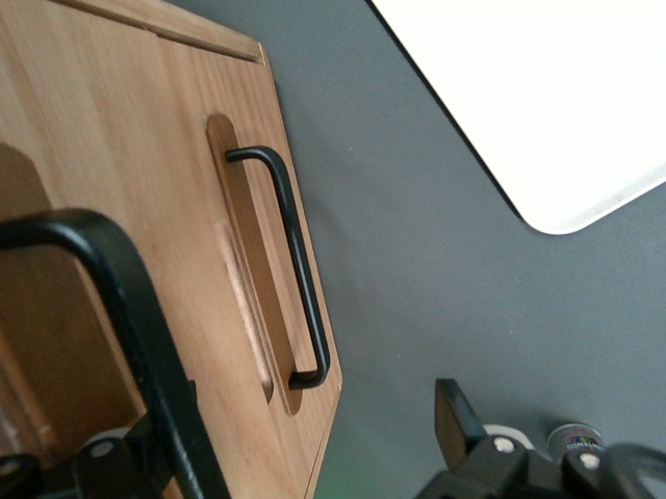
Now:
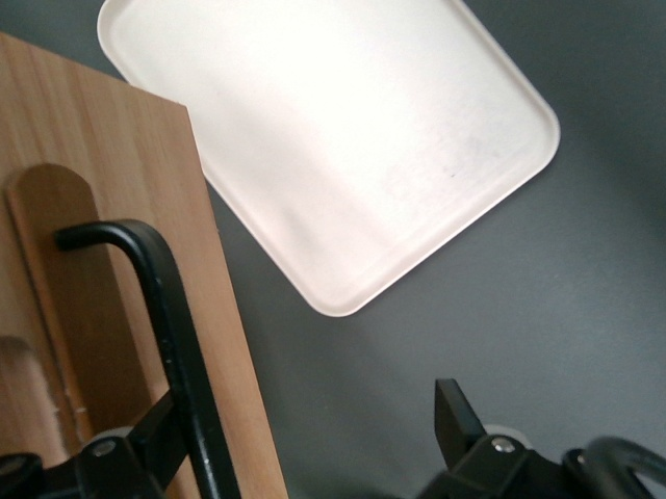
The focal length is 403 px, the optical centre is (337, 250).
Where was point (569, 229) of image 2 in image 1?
out of view
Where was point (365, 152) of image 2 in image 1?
[637, 24]
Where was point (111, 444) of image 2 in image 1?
on the gripper
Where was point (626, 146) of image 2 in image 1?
out of view
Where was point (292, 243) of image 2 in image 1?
[510, 144]
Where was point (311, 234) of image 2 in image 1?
[537, 133]
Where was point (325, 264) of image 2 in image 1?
[547, 171]
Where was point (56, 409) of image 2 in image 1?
moved
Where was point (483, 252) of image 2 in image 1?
out of view
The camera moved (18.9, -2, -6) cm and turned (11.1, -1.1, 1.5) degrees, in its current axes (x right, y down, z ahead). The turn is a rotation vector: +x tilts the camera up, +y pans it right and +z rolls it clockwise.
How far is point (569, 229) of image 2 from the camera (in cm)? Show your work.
In image 1: out of view, so can't triangulate
Depth by eye ≈ 34.1 cm
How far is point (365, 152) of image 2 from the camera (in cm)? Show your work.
In image 1: (637, 24)
Lens distortion: small
Without the rotation = (637, 24) rotated by (-11.1, 1.1, -1.5) degrees = (618, 108)
Parallax in x = 618 − 365 = 253 px
Pixels from centre = 618 − 337 = 281 px
Depth = (focal length × move right − pixels from centre × move ahead) ÷ parallax = (403 × 18.9 − 281 × (-6)) ÷ 253 = (7616.7 − (-1686)) ÷ 253 = 9302.7 ÷ 253 = 36.8 cm
